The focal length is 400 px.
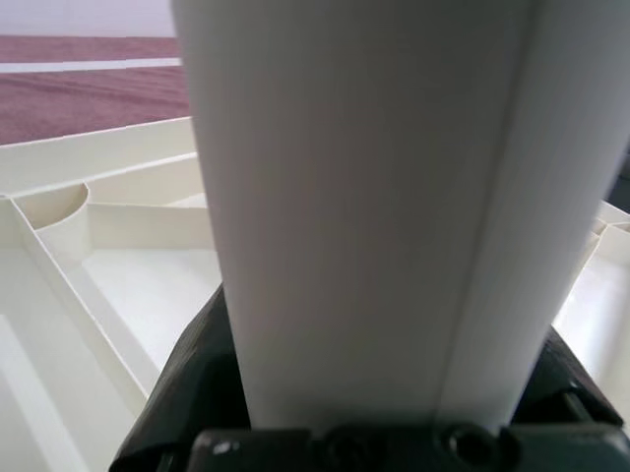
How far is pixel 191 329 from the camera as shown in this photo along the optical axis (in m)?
0.076

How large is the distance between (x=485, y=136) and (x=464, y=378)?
3.9 centimetres

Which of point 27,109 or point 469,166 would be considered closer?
point 469,166

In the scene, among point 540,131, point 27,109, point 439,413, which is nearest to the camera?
point 540,131

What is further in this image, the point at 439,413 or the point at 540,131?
the point at 439,413

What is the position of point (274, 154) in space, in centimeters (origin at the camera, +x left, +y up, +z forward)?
(0.5, 1.0, 5.1)

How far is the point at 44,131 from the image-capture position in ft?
0.956

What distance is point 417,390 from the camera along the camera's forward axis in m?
0.064

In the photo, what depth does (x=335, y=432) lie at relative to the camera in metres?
0.061

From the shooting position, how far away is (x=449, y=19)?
0.136 feet

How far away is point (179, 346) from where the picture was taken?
0.239 ft

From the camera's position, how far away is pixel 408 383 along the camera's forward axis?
6.3 centimetres

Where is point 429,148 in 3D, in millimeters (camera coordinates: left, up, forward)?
(-14, 10, 47)

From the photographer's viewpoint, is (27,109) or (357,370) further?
(27,109)

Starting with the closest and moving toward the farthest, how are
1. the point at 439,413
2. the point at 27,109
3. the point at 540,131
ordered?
1. the point at 540,131
2. the point at 439,413
3. the point at 27,109

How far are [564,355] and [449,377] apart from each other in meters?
0.027

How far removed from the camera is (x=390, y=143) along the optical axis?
4.7 cm

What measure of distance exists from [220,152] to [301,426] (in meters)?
0.050

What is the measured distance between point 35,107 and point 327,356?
0.360 meters

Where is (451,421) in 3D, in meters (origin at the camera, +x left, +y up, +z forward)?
(-0.023, -0.032, 0.067)

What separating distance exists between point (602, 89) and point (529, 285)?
0.027 m

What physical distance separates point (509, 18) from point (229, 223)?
0.144ft

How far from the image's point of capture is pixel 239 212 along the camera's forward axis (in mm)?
58
